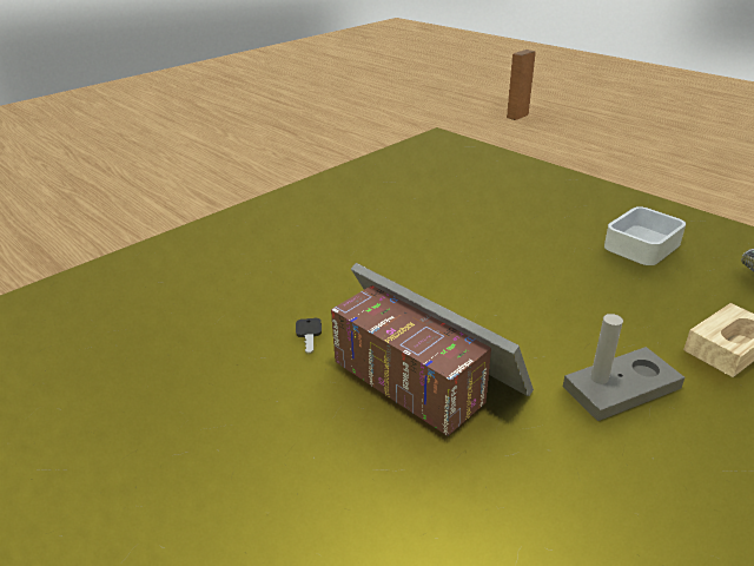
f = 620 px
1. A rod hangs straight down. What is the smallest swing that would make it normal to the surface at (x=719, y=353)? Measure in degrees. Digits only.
89
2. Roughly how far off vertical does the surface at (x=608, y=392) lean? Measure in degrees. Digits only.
90
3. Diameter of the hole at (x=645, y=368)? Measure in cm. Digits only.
2
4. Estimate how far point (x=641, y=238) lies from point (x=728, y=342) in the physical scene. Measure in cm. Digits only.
22
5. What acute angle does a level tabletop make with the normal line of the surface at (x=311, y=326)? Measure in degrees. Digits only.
89
